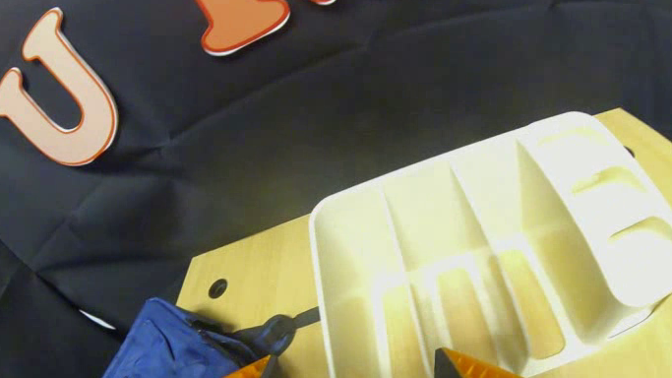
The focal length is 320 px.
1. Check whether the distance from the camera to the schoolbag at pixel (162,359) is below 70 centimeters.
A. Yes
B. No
A
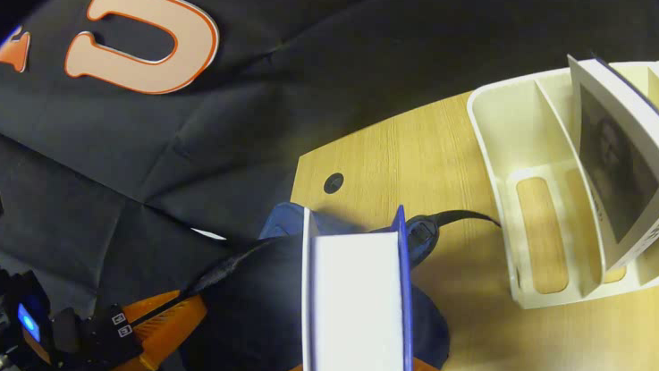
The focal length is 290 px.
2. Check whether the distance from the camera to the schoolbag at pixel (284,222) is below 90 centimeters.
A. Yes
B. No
A
